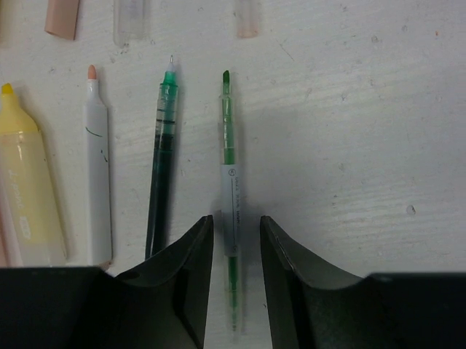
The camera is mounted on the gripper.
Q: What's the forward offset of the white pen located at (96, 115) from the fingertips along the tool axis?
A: about 3.6 cm
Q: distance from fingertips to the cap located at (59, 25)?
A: about 12.8 cm
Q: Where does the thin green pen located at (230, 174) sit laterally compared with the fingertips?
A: left by 0.3 cm
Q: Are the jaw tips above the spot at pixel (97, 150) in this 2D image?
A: no
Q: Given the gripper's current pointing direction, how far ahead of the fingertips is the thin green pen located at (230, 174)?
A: about 1.5 cm
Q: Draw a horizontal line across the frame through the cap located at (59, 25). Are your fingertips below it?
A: yes
